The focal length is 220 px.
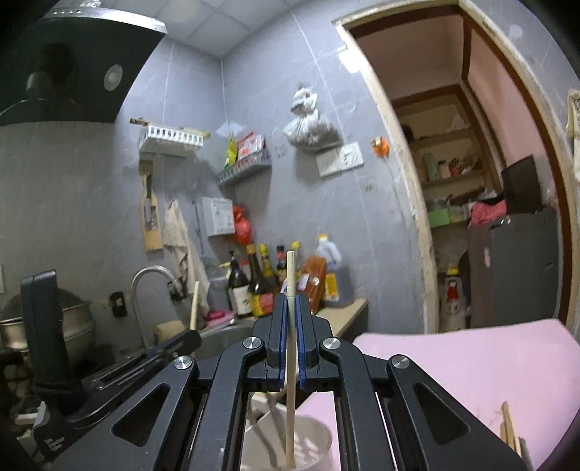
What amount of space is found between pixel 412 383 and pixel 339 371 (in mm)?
27

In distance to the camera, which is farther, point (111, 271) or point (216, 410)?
point (111, 271)

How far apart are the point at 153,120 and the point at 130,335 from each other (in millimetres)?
851

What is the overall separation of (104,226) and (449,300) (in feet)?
6.513

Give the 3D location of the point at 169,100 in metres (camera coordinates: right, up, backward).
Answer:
(-0.560, 0.671, -0.792)

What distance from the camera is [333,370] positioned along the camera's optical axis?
0.072m

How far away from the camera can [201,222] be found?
879 mm

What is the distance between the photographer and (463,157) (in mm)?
1410

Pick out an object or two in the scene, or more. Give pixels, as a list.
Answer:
- white slotted holder [308, 440]
- pink mat [471, 362]

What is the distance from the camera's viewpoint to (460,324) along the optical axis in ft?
3.967

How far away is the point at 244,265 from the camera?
91.1 cm

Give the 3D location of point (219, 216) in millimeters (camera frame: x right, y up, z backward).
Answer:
(-279, 104, -880)

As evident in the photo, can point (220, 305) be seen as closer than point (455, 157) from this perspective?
Yes

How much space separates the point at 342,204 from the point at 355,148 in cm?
21.2

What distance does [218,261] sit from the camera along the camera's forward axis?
91.5 centimetres

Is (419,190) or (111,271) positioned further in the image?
(419,190)

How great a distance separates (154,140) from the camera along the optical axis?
63.4cm

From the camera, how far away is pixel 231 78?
104.5 cm
